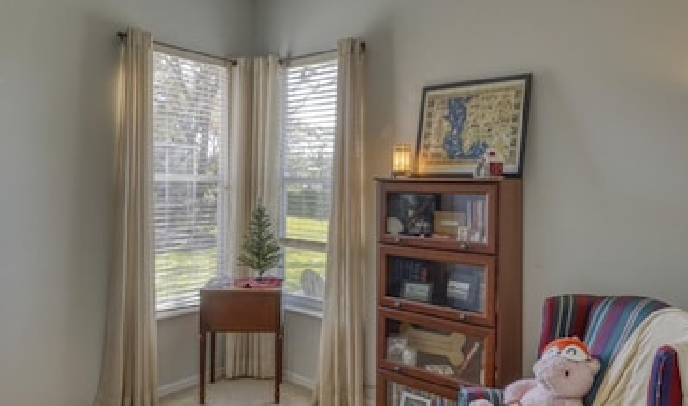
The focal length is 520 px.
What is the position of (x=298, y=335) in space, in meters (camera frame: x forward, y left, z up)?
(3.82, 0.35, -0.96)

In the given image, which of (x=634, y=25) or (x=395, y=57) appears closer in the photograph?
(x=634, y=25)

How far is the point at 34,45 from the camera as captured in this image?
2692 mm

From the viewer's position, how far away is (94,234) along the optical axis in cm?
305

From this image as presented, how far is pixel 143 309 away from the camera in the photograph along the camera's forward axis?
3151mm

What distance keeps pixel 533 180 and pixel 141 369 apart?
253 cm

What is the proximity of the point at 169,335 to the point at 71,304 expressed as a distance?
0.76 m

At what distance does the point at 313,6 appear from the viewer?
3.67 m

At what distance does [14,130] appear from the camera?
2.63 metres

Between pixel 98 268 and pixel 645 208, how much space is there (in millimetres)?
2951

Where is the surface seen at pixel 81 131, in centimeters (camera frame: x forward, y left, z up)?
(294, 157, 42)

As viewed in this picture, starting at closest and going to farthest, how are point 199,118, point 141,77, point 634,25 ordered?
point 634,25, point 141,77, point 199,118

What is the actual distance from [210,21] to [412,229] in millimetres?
2121

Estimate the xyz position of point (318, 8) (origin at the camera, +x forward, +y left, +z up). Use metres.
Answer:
(3.63, 0.19, 1.38)

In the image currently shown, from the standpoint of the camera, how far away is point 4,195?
261cm

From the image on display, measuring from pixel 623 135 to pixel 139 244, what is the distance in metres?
2.69

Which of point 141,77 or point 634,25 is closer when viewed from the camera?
point 634,25

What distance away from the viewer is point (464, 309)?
2779mm

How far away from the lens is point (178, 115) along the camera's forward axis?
3.52m

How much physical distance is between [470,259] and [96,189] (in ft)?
7.18

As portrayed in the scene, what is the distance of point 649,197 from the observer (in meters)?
2.51

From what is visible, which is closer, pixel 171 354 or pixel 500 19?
pixel 500 19

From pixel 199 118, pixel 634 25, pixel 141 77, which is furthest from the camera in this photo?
pixel 199 118
